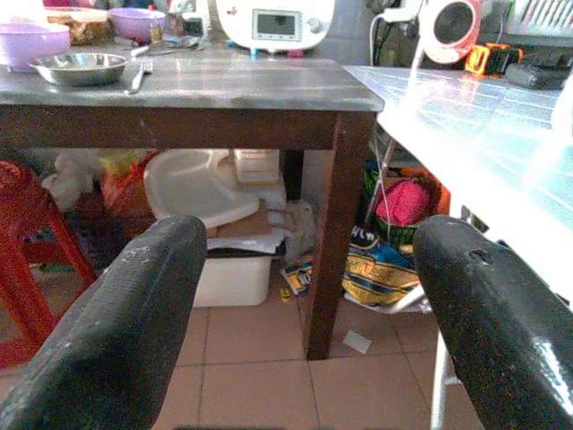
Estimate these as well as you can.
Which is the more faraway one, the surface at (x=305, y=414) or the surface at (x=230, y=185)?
the surface at (x=230, y=185)
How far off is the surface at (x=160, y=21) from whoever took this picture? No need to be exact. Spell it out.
ninety-three centimetres
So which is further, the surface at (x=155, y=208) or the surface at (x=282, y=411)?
the surface at (x=155, y=208)
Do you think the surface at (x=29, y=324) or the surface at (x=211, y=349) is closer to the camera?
the surface at (x=29, y=324)
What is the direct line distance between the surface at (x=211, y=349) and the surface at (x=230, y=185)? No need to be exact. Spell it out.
forty-nine centimetres
